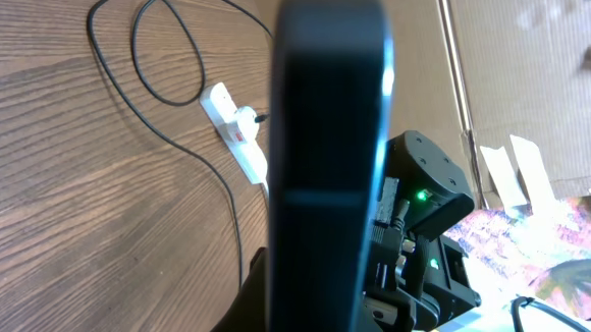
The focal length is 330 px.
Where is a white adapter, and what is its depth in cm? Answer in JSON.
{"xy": [236, 126], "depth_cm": 55.2}
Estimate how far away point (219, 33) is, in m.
0.659
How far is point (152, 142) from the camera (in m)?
0.428
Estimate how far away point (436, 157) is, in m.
0.236
